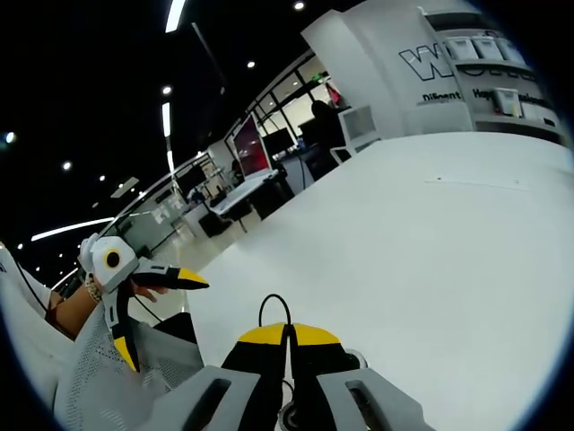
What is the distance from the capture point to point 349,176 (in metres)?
0.62

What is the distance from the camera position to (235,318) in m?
0.28

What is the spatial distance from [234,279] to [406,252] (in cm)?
33.6

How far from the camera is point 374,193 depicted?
42.6 cm

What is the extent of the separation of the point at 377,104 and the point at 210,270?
2.26 metres

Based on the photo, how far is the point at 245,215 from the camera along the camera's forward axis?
3252 millimetres

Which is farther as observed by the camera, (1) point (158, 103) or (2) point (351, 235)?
(1) point (158, 103)

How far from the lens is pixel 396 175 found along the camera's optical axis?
0.45 meters

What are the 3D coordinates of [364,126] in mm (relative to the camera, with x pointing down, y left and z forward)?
(-992, -731, 1537)

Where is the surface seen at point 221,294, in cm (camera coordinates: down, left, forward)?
(13.6, 14.2, 36.3)

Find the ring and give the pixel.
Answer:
(273, 310)

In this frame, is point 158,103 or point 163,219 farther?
point 163,219

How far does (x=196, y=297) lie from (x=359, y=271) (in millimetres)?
365

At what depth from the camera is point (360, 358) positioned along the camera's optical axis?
0.438 feet

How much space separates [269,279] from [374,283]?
18.7cm

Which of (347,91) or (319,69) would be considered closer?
(347,91)

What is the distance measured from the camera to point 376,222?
1.080ft

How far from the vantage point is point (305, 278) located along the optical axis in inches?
11.64
